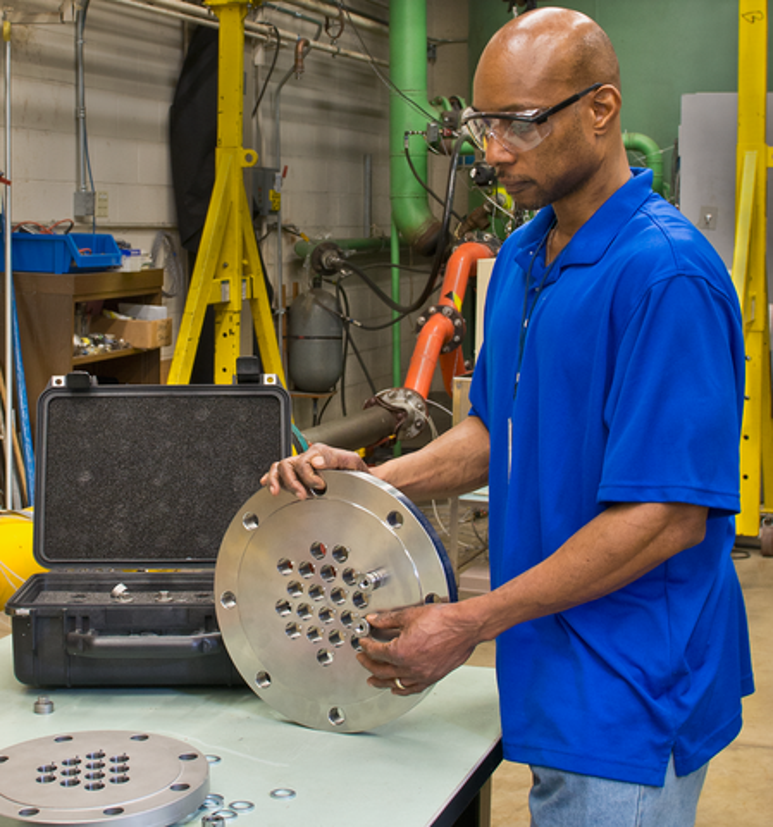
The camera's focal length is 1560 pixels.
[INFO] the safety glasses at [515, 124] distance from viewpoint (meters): 1.85
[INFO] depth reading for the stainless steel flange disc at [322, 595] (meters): 1.94
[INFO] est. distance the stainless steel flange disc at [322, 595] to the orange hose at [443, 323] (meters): 2.57
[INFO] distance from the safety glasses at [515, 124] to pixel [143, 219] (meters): 2.84
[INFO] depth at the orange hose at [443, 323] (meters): 4.45
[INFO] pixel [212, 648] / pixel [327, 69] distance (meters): 3.97
